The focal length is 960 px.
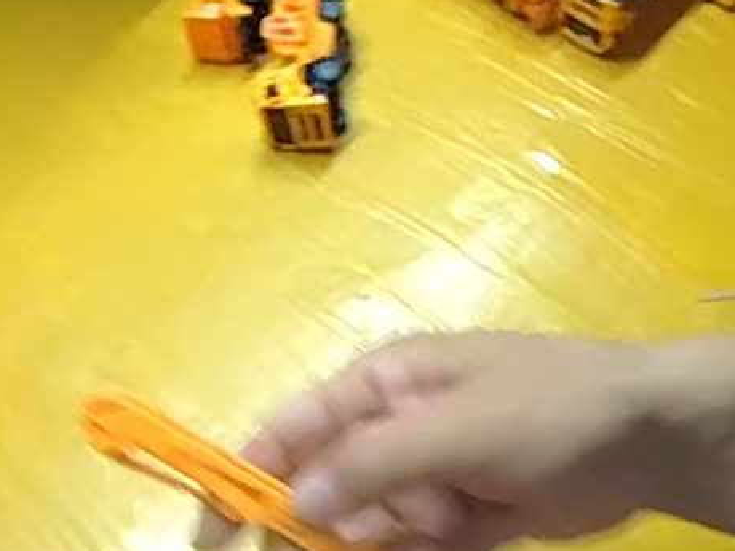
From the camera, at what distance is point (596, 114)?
21.56 inches

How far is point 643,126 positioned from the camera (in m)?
0.543

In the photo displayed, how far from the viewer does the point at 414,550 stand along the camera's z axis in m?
0.277

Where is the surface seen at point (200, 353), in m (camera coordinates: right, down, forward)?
(-0.081, 0.039, 0.463)

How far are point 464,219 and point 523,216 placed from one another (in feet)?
0.099

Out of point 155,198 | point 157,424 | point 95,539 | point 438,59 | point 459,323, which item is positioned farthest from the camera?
point 438,59

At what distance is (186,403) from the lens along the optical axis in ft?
1.462

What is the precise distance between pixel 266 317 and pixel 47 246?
128mm

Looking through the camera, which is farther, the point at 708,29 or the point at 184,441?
the point at 708,29

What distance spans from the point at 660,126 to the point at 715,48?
70mm

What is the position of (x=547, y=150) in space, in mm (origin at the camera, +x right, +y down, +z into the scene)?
(96, -65, 530)

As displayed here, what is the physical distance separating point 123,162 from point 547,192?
0.230 metres

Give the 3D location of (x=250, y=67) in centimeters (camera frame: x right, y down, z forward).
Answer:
(-6.8, -11.7, 57.0)

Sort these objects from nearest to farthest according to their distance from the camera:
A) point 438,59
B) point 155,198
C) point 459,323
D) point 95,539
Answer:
point 95,539
point 459,323
point 155,198
point 438,59

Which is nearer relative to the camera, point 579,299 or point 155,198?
point 579,299

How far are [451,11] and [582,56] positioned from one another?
0.085m

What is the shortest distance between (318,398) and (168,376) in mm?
179

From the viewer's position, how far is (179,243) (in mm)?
505

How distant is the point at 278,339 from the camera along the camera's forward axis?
18.33 inches

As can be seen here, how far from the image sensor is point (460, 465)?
25.7cm

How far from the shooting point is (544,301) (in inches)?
18.62

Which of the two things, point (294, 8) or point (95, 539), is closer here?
point (95, 539)

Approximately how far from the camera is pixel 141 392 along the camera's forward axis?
1.476 feet
